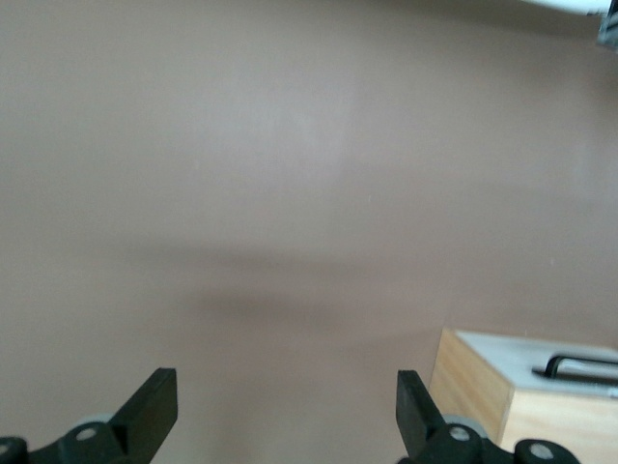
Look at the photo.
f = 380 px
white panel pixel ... (527, 356)
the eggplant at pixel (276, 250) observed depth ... no eggplant in this image
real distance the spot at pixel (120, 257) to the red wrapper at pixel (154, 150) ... not found
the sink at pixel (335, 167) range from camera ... sink not visible
